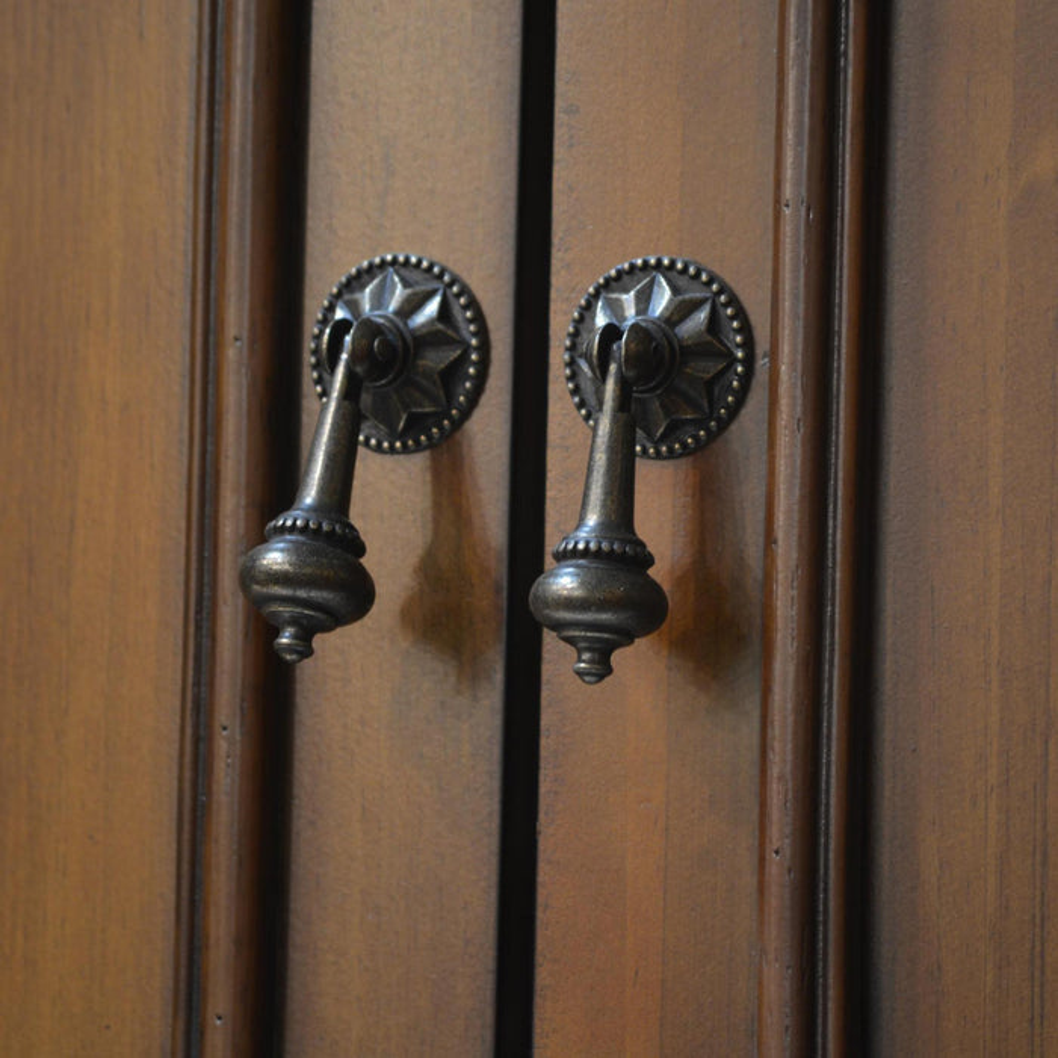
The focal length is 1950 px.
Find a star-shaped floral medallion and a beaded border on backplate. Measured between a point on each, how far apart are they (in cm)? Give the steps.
Star-shaped floral medallion: pixel (694, 342), depth ≈ 33.6 cm
Beaded border on backplate: pixel (726, 336), depth ≈ 33.7 cm
Difference in the image plane ≈ 0.6 cm
Depth difference = 33.7 - 33.6 = 0.1 cm
Total distance = √(difference in the image plane² + depth difference²) = √(0.6² + 0.1²) = 0.6 cm
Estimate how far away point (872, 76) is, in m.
0.329
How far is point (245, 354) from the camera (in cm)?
36.2
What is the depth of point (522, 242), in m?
0.354
